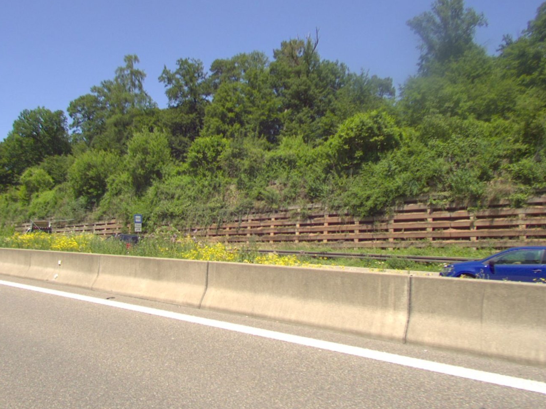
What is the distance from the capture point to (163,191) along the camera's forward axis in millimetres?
43825

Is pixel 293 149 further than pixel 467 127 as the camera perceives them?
Yes

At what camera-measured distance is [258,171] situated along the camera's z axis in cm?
3730

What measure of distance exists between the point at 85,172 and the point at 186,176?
15.6 meters

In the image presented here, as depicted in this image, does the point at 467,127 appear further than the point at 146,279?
Yes

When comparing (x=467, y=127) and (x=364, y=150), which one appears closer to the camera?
(x=467, y=127)

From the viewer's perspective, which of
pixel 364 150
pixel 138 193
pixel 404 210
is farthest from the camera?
pixel 138 193

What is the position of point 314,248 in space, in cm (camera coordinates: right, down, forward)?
(263, 281, 2832)

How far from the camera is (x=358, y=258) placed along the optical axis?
2573 centimetres

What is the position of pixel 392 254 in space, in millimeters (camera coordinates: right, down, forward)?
(6570, 2771, 24627)

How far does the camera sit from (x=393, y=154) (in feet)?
101

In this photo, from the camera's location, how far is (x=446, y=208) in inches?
1104

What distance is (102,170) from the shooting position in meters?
51.7

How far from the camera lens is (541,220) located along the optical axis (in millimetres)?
24946

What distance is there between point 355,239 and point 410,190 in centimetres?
486

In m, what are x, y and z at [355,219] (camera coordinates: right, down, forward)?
(5.75, 1.05, 30.88)

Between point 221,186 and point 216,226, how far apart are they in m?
3.87

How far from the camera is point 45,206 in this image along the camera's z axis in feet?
190

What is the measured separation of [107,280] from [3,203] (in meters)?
71.6

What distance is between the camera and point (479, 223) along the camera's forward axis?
26573mm

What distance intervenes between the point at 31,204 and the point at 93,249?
192ft

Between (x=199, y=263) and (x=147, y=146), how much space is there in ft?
132

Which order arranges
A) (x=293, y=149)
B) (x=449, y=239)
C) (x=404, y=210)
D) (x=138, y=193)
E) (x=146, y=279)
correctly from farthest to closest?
(x=138, y=193), (x=293, y=149), (x=404, y=210), (x=449, y=239), (x=146, y=279)
